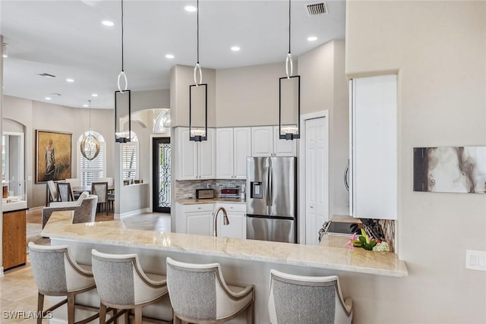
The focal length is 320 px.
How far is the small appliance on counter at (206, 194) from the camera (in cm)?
615.6
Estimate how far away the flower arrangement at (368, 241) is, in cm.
226.4
